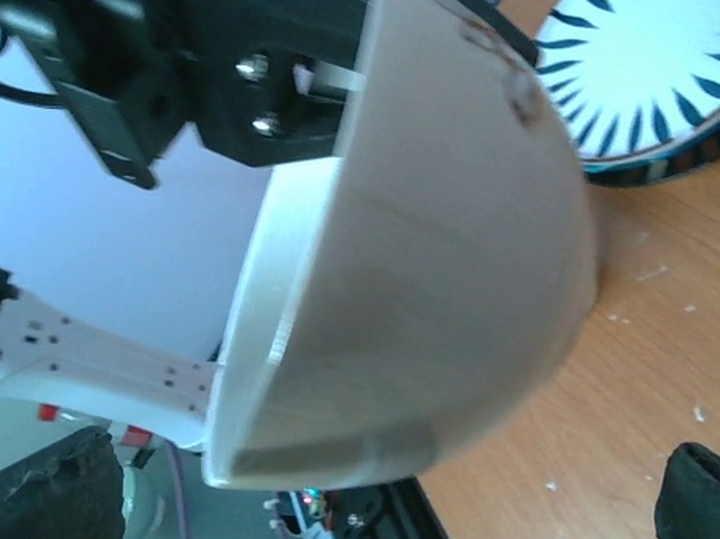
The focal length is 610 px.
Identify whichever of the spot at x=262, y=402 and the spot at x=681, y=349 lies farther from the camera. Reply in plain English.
The spot at x=681, y=349 is deeper.
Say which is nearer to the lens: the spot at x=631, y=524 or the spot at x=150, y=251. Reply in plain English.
The spot at x=631, y=524, by the look of it.
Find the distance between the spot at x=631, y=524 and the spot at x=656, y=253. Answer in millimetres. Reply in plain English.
Around 183 mm, point to point.
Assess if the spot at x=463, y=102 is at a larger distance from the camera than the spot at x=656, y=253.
nope
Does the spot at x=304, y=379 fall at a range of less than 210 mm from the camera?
yep
